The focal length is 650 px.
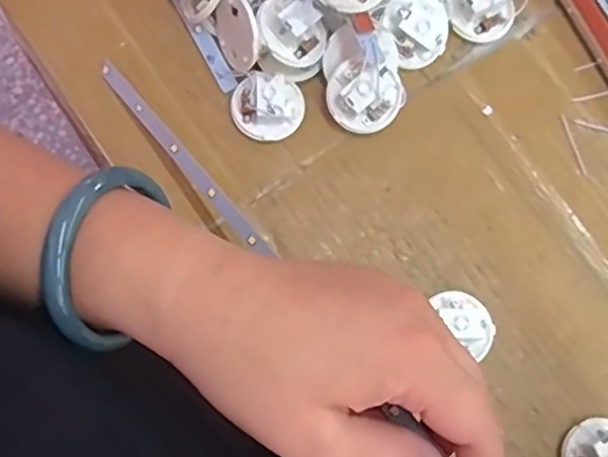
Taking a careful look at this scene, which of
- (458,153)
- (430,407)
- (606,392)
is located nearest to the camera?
(430,407)

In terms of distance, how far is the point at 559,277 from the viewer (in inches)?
13.41

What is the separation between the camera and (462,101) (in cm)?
36.7

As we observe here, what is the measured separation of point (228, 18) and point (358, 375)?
0.713 feet

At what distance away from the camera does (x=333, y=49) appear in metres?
0.350

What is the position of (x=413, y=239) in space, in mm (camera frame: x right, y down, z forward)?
(57, 7, 344)

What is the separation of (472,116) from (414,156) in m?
0.041

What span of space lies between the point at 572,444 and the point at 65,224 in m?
0.257

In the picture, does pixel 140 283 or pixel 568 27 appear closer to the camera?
pixel 140 283

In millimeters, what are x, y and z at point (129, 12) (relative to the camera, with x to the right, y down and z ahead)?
(-96, -117, 366)

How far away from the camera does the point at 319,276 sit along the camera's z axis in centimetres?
22.1

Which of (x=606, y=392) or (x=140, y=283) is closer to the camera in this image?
(x=140, y=283)

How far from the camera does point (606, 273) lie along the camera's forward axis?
0.344 metres

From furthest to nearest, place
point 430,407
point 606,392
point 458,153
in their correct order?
point 458,153 → point 606,392 → point 430,407

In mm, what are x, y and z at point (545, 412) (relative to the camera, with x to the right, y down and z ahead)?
(122, 94, 323)

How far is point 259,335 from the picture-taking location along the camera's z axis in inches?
8.11

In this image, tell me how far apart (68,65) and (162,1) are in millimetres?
63

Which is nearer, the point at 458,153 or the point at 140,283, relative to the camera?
the point at 140,283

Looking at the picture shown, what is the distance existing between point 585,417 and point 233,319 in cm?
20.9

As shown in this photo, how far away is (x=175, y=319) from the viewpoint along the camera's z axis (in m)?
0.213

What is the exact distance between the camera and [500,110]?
1.201 ft

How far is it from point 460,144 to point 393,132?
0.124 ft

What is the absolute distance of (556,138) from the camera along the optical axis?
0.363 meters
